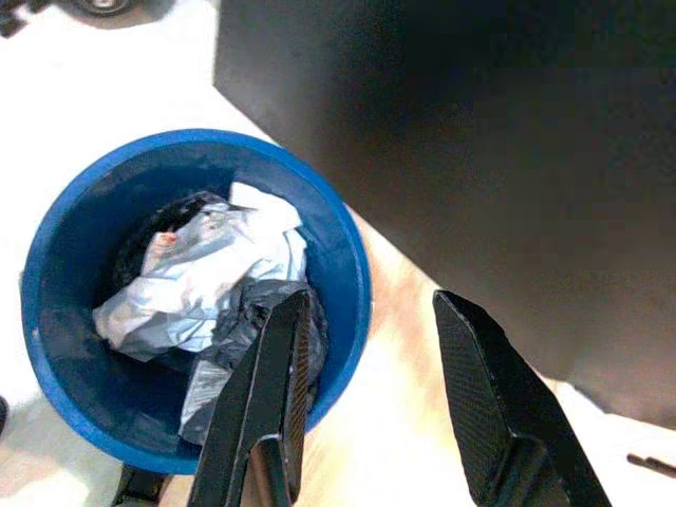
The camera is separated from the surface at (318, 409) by 39.9 centimeters.
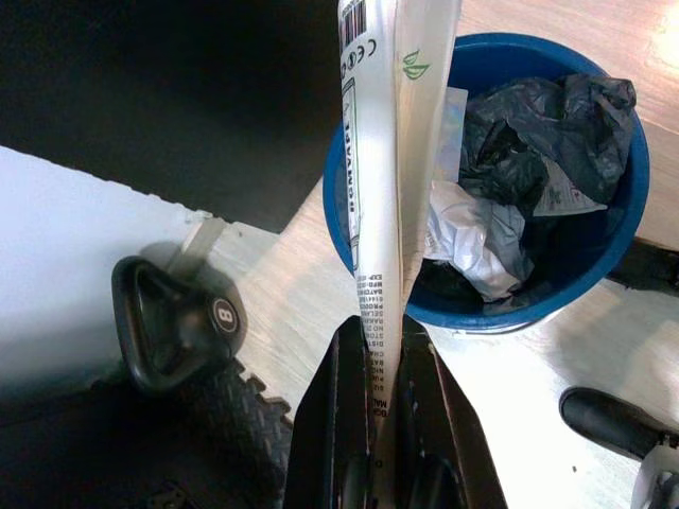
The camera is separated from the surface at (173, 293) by 70.6 centimeters.
